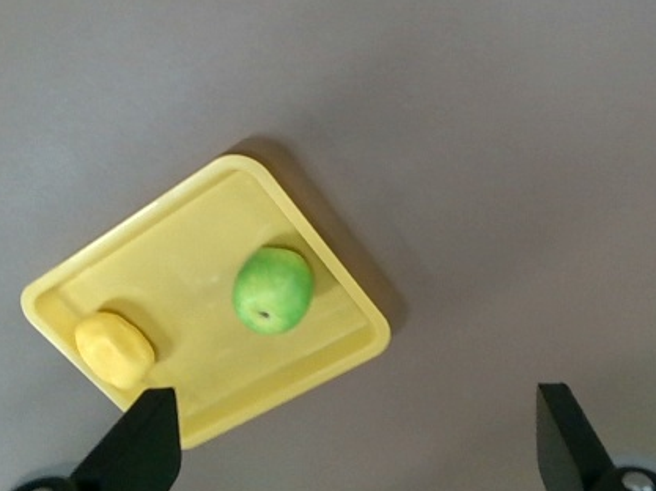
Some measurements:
Do we move right or left to line up with the apple @ (274,284)?
Easy: left.
How far forward must the end effector still travel before its fingertips come level with the apple @ (274,284)?
Approx. 40.8 cm.
